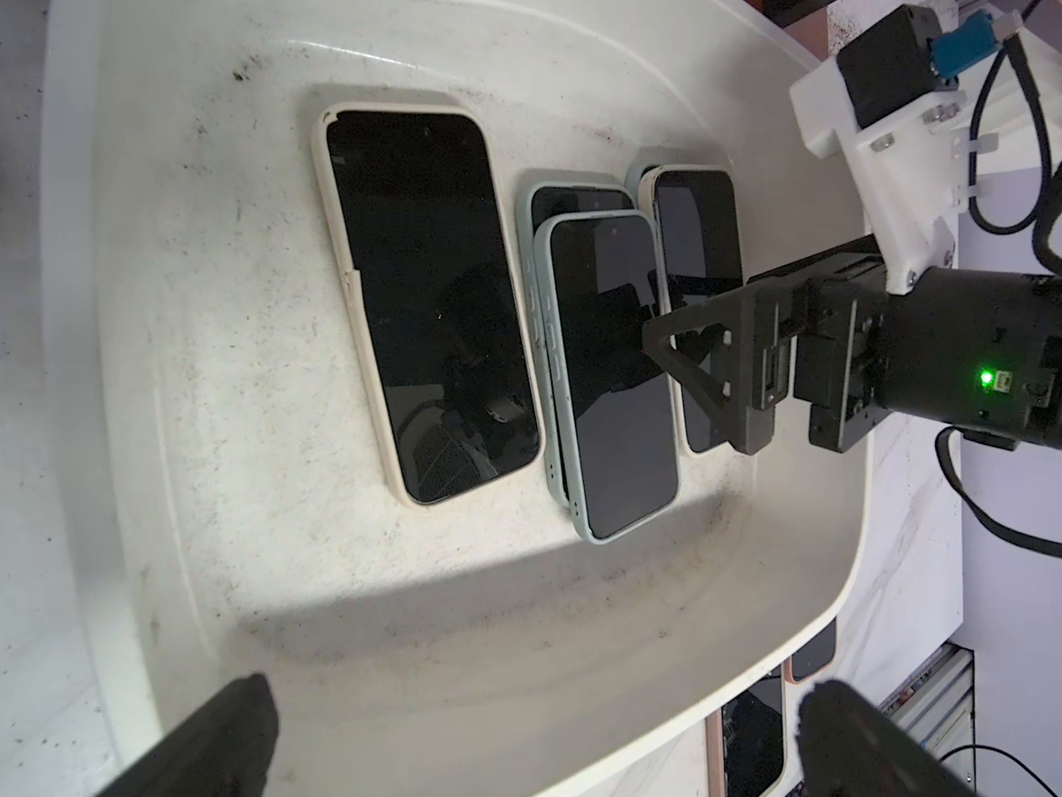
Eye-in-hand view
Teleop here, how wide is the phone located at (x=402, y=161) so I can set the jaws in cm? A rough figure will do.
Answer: 7 cm.
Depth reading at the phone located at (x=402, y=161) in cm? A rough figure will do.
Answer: 22 cm.
